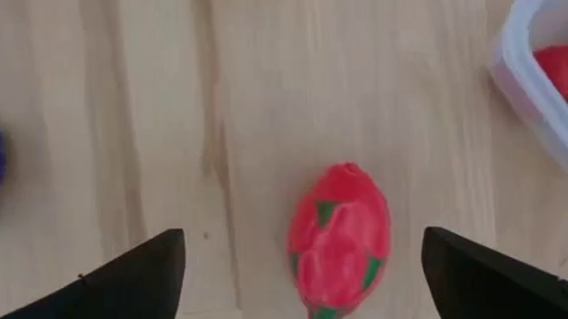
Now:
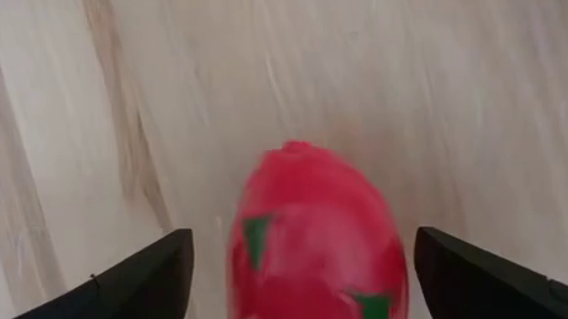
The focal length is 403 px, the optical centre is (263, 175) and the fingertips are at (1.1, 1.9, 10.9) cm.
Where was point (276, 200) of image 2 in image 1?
[339, 195]
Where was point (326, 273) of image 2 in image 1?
[357, 240]
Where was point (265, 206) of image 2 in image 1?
[331, 196]
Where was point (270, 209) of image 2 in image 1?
[334, 198]
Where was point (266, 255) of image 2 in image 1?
[330, 222]
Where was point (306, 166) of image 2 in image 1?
[358, 180]
